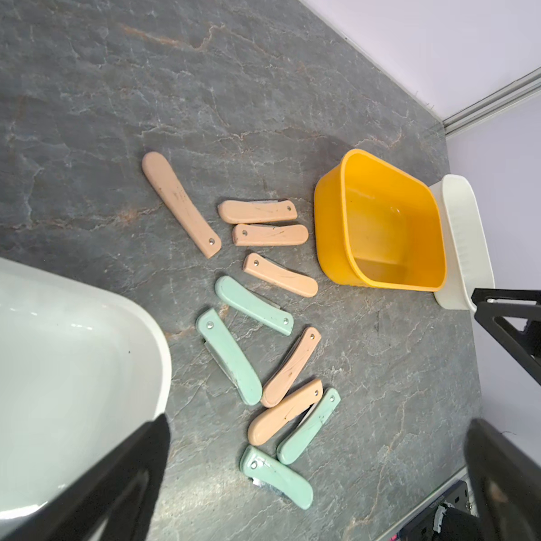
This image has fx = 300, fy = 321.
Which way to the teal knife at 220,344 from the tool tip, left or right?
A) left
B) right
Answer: A) left
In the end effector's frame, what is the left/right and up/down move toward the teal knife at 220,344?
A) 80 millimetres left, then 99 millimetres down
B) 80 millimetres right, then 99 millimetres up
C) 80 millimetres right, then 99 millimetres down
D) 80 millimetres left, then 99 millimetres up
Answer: A) 80 millimetres left, then 99 millimetres down
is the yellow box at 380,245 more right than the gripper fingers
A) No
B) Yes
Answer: B) Yes
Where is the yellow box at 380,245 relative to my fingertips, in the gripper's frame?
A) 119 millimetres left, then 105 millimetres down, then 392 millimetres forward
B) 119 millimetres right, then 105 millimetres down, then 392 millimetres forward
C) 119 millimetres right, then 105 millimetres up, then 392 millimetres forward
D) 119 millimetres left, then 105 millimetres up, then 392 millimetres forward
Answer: B) 119 millimetres right, then 105 millimetres down, then 392 millimetres forward
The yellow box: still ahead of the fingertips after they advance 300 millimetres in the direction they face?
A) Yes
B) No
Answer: A) Yes
